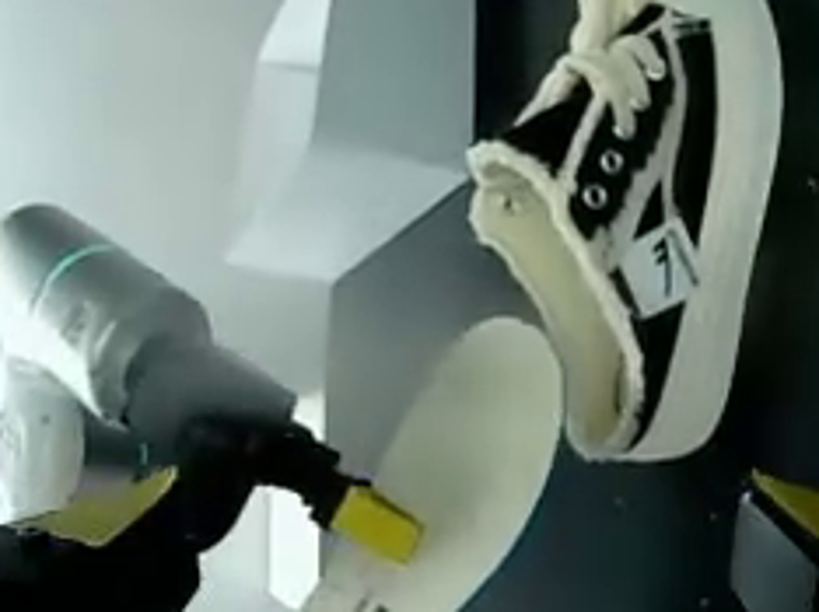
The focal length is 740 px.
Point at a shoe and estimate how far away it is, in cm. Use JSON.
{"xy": [645, 215], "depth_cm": 30.9}
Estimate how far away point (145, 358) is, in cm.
38.4
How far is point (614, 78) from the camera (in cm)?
31.7
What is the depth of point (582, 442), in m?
0.34
